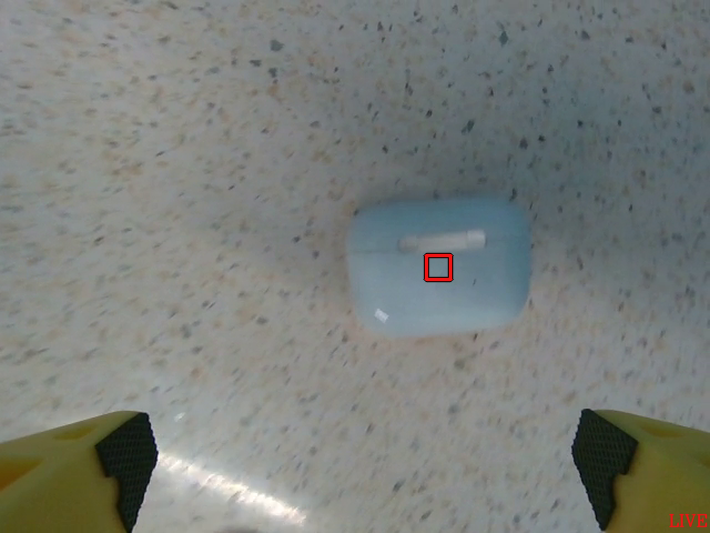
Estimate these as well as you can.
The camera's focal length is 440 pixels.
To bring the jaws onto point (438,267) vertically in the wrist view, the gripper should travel 0.01 meters up.
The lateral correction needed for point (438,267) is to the right.
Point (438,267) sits 0.14 meters from the camera.
